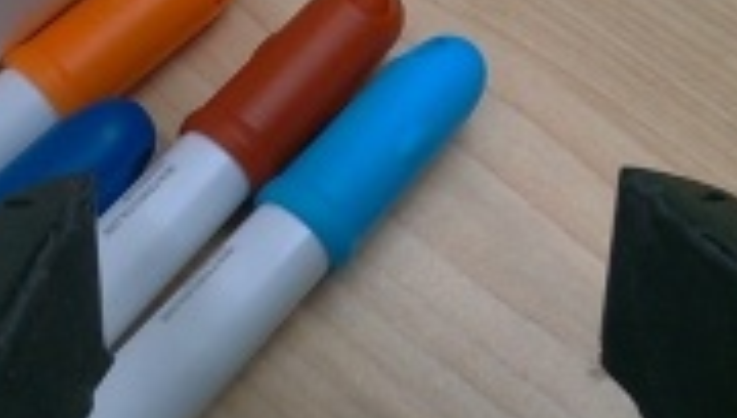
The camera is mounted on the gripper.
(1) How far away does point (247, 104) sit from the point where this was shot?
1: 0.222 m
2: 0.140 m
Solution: 2
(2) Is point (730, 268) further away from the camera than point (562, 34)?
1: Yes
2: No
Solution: 2
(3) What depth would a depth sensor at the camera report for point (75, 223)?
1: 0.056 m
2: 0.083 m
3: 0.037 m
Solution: 2
